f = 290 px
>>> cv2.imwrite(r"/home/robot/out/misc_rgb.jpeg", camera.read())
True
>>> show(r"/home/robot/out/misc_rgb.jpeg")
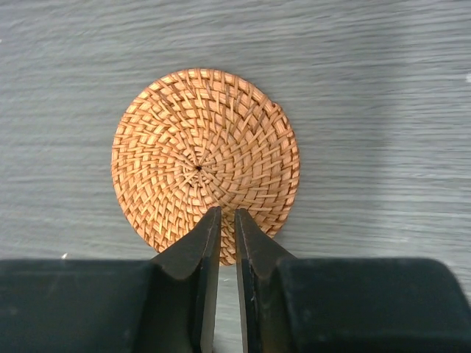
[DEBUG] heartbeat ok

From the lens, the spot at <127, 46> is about 15.5 centimeters away.
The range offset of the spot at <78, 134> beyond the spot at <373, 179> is 3.6 centimeters.
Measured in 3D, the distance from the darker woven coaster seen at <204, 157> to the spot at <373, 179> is 8.2 centimeters.
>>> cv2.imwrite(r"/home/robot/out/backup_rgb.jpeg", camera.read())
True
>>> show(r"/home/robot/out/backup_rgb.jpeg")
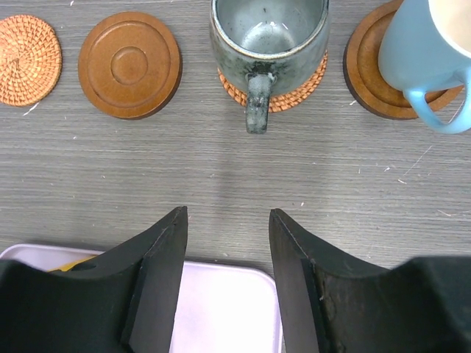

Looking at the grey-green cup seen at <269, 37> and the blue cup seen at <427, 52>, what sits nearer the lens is the blue cup.
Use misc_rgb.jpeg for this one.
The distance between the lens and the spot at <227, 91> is 14.0 centimeters.
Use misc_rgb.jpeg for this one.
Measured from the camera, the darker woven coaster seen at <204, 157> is 14.8 centimeters away.
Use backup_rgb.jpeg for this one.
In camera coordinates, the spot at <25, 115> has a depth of 31.7 centimeters.
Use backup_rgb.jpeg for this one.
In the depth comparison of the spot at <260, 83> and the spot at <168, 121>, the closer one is the spot at <260, 83>.
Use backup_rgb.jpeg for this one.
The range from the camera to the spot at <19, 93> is 31.2 centimeters.
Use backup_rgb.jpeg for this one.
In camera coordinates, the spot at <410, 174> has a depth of 27.2 centimeters.
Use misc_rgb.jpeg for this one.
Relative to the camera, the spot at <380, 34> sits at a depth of 12.6 centimeters.
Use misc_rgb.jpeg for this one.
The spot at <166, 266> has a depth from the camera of 7.5 centimeters.
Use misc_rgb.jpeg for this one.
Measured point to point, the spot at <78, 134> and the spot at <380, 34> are 16.7 centimeters apart.
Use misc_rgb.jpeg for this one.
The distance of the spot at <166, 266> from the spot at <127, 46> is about 13.1 centimeters.
